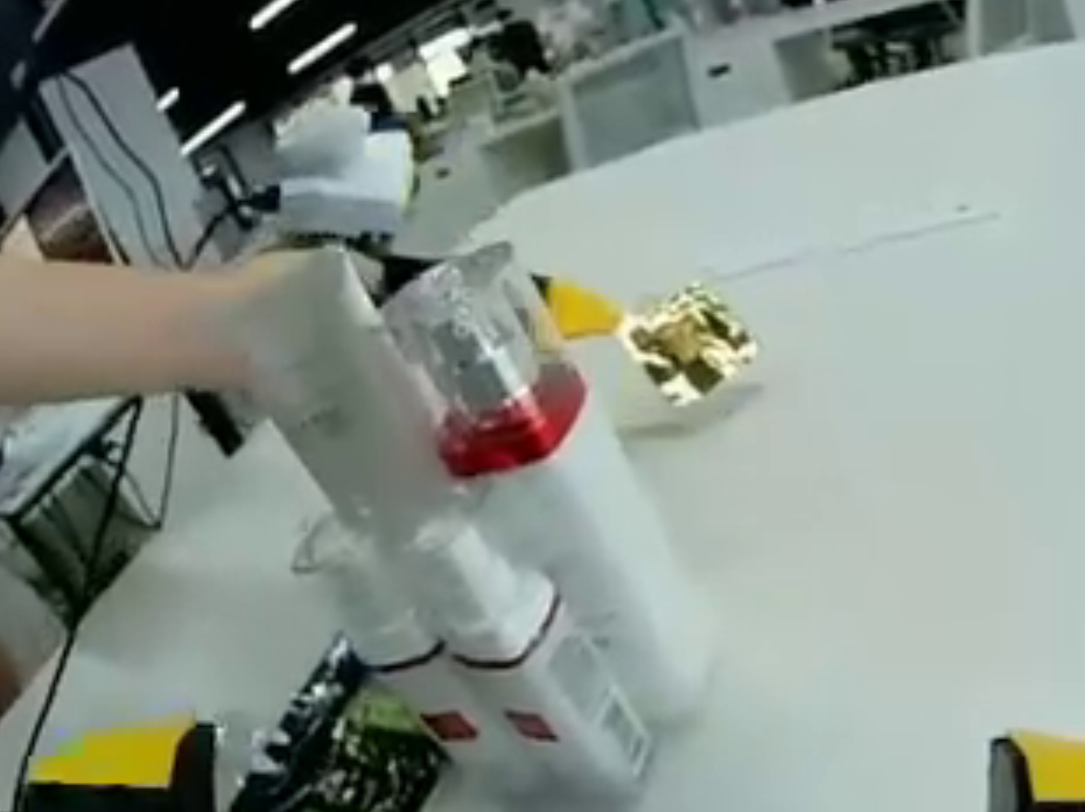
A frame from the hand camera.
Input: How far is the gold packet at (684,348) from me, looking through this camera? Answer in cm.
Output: 40.1 cm.
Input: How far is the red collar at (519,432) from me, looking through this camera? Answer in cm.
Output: 18.7 cm.
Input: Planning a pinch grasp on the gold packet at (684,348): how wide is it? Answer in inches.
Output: 2.4 in.
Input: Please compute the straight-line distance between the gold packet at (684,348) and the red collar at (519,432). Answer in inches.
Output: 9.0 in.
